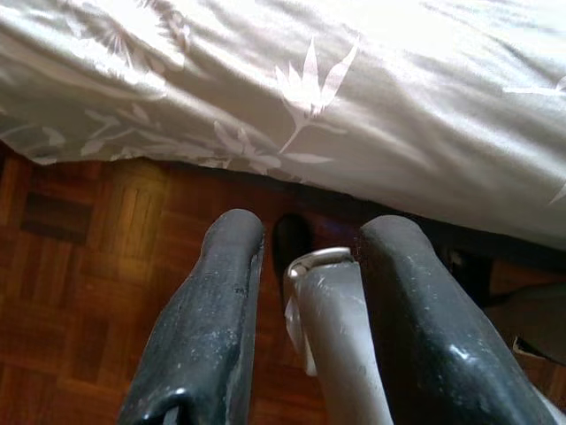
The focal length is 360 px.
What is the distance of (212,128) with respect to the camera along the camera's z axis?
0.249 m

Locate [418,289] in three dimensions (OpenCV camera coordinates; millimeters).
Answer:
(25, 14, 65)

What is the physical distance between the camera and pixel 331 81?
219mm

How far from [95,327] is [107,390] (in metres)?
0.123

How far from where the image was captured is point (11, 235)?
2.197 ft

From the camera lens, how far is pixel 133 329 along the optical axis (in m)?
0.667

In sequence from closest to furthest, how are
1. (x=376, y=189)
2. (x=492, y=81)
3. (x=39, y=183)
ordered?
(x=492, y=81) < (x=376, y=189) < (x=39, y=183)

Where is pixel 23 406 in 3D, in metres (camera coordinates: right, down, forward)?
(-0.495, 0.372, 0.679)

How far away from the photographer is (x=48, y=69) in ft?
0.775

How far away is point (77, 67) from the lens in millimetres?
233

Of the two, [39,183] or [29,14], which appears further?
[39,183]

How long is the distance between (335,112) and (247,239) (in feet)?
0.535

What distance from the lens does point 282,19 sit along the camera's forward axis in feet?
0.702

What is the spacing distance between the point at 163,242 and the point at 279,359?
1.028ft

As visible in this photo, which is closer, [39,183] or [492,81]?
[492,81]

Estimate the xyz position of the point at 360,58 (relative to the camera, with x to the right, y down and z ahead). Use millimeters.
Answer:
(47, -93, 215)

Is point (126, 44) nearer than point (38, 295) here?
Yes

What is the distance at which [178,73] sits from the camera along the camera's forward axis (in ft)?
0.747

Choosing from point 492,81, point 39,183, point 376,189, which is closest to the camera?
point 492,81

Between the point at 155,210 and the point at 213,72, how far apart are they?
0.485 metres

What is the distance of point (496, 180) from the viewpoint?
9.29 inches

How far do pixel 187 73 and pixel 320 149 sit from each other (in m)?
0.099

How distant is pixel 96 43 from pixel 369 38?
17.2 cm
